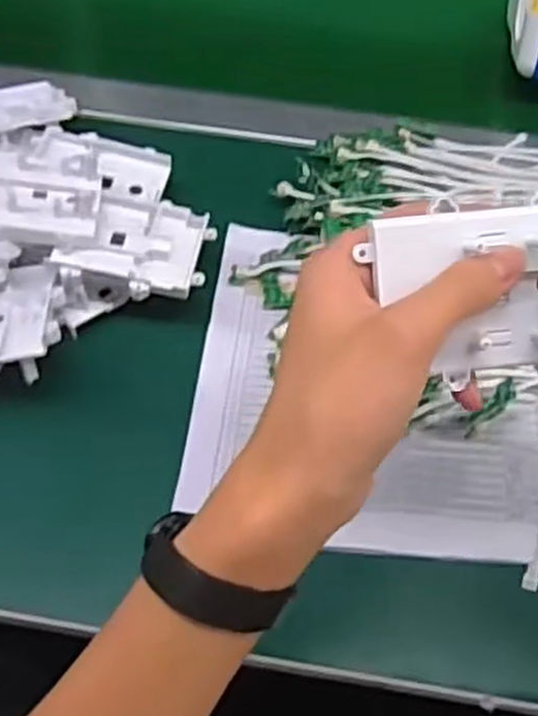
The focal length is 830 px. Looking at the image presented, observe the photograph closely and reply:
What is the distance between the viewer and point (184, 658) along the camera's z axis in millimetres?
292

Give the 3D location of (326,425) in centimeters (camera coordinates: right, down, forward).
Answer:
(2.0, 2.2, 27.0)

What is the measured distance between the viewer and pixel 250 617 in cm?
30.1

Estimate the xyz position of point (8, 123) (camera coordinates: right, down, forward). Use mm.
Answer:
(-162, -148, 532)

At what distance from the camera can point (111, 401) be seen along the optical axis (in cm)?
61.6

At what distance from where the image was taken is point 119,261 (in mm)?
477

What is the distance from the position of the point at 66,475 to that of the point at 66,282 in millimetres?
197

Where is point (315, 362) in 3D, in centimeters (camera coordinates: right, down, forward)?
(1.6, 0.1, 28.0)

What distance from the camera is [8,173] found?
48.6 centimetres

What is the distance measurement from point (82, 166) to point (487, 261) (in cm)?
28.7

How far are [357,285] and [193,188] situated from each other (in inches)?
10.41

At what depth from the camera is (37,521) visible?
0.613m

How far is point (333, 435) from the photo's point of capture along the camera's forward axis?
27.0 cm

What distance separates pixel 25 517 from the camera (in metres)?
0.609

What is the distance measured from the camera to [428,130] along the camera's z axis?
0.573 metres

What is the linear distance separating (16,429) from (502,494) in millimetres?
348
